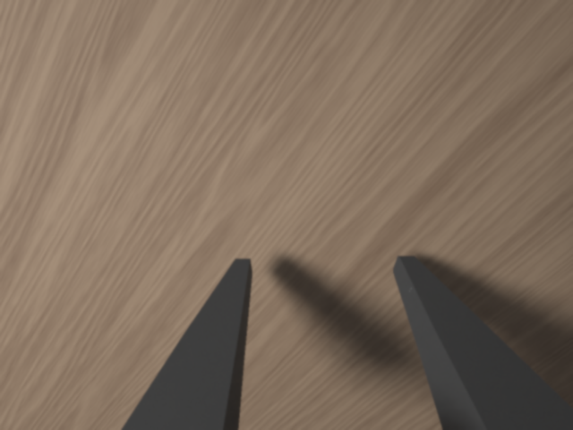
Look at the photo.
Q: Please report the distance between the lens and pixel (64, 312).
A: 18.1 cm
Q: Report the depth value at pixel (164, 193).
A: 15.2 cm
Q: Please tell me the depth of pixel (506, 202) as seen from the camera.
A: 13.2 cm
Q: What is the depth value of pixel (175, 150)?
A: 14.5 cm
